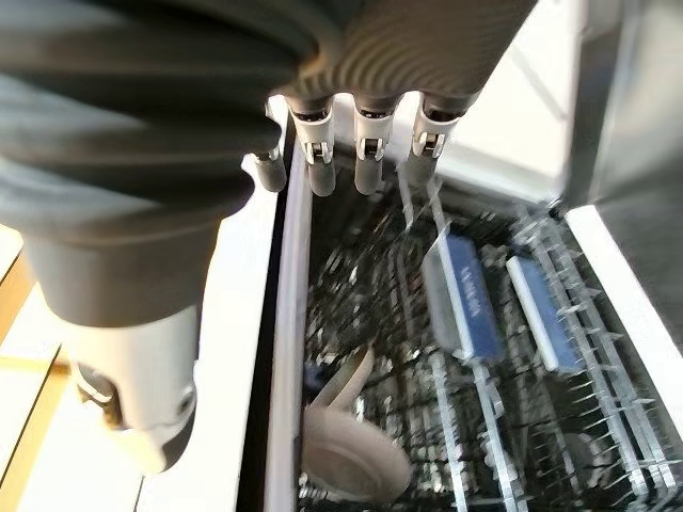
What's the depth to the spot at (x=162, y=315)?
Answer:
2.9 inches.
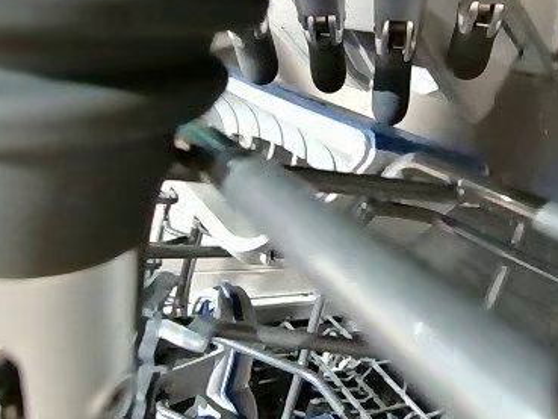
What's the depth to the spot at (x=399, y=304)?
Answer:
2.6 inches.
